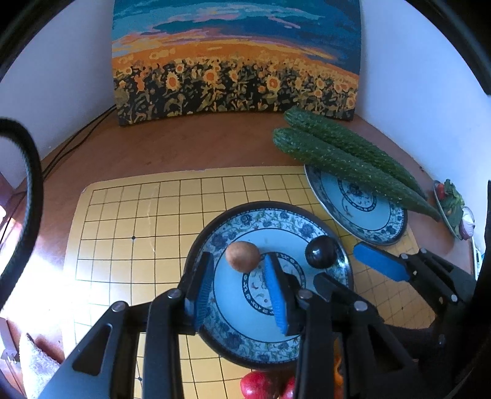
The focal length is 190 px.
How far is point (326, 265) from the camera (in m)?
0.144
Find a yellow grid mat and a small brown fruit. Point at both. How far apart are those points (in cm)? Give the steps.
Yellow grid mat: pixel (138, 221), depth ~ 17.1 cm
Small brown fruit: pixel (242, 256), depth ~ 13.7 cm
Offset across the image ~ 10.7 cm
Depth offset = 17.1 - 13.7 = 3.4 cm
Straight-line distance = sqrt(offset across the image**2 + depth offset**2) = sqrt(10.7**2 + 3.4**2) = 11.2 cm
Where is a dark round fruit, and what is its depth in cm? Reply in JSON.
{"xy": [320, 251], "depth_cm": 14.4}
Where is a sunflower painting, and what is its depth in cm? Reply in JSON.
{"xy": [236, 61], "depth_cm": 23.9}
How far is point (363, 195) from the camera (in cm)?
21.2
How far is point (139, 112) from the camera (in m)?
0.254
